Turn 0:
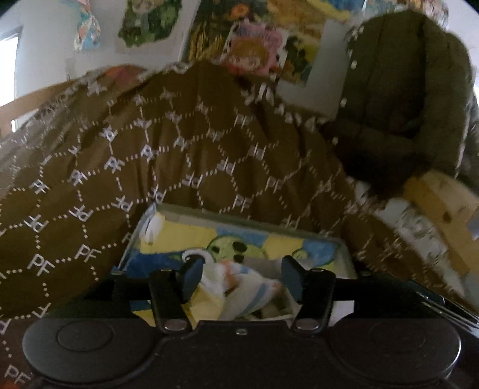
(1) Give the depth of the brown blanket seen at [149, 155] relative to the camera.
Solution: The depth is 38.1 cm.
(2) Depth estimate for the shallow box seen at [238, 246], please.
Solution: It's about 37.6 cm away.
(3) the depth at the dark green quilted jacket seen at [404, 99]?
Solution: Looks like 46.5 cm.
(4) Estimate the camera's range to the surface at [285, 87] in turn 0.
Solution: Somewhere near 83.9 cm.
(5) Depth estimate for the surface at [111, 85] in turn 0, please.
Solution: 59.5 cm or so.
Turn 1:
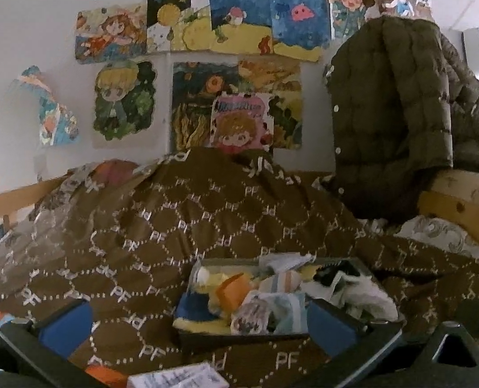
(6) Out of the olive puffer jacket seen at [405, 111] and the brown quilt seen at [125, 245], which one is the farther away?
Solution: My answer is the olive puffer jacket.
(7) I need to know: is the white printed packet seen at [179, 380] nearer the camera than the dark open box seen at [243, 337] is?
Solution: Yes.
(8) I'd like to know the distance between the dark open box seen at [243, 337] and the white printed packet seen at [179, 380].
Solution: Close to 12.8 cm.
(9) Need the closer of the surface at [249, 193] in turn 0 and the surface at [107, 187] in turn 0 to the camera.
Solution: Pretty sure it's the surface at [107, 187] in turn 0.
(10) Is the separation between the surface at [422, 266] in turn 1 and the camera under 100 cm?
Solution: Yes.
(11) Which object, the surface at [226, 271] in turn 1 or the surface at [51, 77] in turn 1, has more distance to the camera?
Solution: The surface at [51, 77] in turn 1 is farther.
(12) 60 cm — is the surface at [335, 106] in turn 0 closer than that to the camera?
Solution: No.
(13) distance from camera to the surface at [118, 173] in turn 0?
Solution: Looks like 34.8 cm.
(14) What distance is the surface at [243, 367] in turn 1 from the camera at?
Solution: Approximately 40.9 cm.
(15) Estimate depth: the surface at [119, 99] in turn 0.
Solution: Its depth is about 42.8 cm.
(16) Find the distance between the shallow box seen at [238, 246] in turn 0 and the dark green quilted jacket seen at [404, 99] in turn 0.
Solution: roughly 61.3 cm
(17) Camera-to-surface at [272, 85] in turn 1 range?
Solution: The camera is 131.5 cm from the surface at [272, 85] in turn 1.
